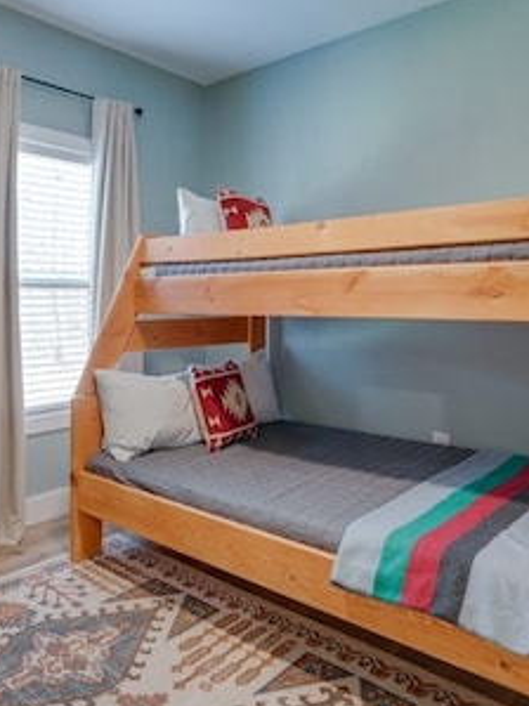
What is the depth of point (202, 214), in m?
3.09
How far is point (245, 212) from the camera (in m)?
3.04
